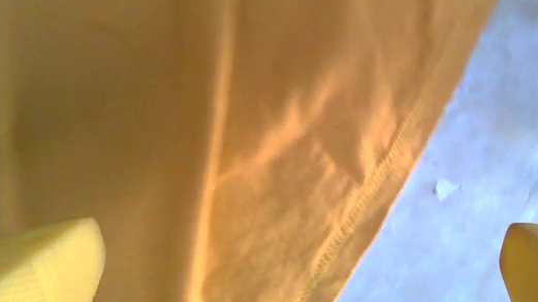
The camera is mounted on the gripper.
<question>From the gripper's perspective, how far above or below its aim is the cloth seen at (226, 33)? (in inches)</question>
<answer>Up 0.6in</answer>
<question>To get my fingers lined up with the cloth seen at (226, 33), which way and how far do I move sideways? (in inches)</question>
<answer>Left 1.4in</answer>
<question>how far ahead of the gripper tips is the cloth seen at (226, 33) along its axis
(in inches)</question>
<answer>Roughly 4.4in</answer>
